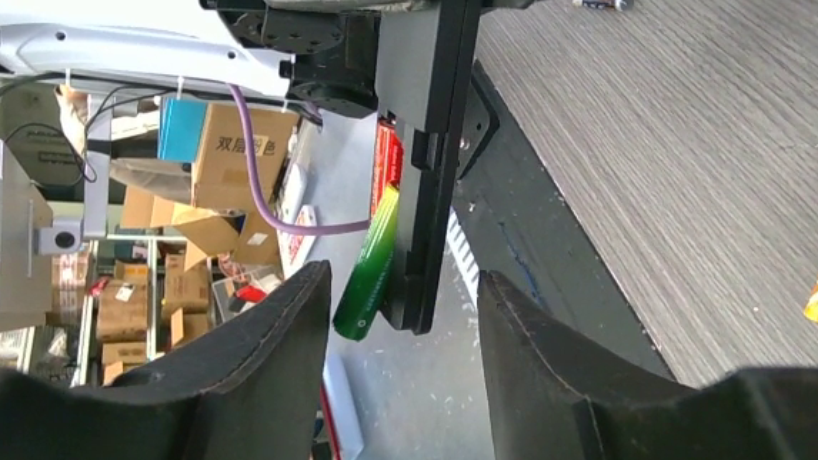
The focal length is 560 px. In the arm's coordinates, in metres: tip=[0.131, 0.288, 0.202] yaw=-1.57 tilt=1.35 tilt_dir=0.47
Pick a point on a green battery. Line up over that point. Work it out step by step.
Green battery: pixel (361, 299)
Going straight down, the gripper lands at: (801, 288)
Offset right in the image: about 0.005 m (as if seen from straight overhead; perspective puts the point's pixel left of the landing spot)
Offset up in the image: about -0.007 m
Image right, in the arm's axes = (cos(yaw), sin(yaw)) = (cos(-1.57), sin(-1.57)) = (0.001, -1.000)
Image up, in the arm's axes = (-sin(yaw), cos(yaw)) = (1.000, 0.001)
Move = offset right * image right + offset up * image up = 0.005 * (0.001, -1.000) + (-0.007) * (1.000, 0.001) = (-0.007, -0.005) m
Goal = tip + move = (0.131, 0.288) + (-0.007, -0.005) = (0.124, 0.283) m
Length of the move = sqrt((-0.007)^2 + (-0.005)^2) = 0.009 m
Lined up to begin with (within 0.02 m)? 0.009 < 0.02, so yes
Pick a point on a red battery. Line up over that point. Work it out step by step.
Red battery: pixel (387, 159)
Going straight down, the gripper lands at: (801, 288)
Offset right in the image: about 0.013 m (as if seen from straight overhead; perspective puts the point's pixel left of the landing spot)
Offset up in the image: about 0.027 m
Image right, in the arm's axes = (cos(yaw), sin(yaw)) = (cos(-1.57), sin(-1.57)) = (0.001, -1.000)
Image up, in the arm's axes = (-sin(yaw), cos(yaw)) = (1.000, 0.001)
Move = offset right * image right + offset up * image up = 0.013 * (0.001, -1.000) + 0.027 * (1.000, 0.001) = (0.027, -0.013) m
Goal = tip + move = (0.131, 0.288) + (0.027, -0.013) = (0.158, 0.275) m
Length of the move = sqrt(0.027^2 + (-0.013)^2) = 0.030 m
Lined up to begin with (within 0.02 m)? 0.030 >= 0.02, so no
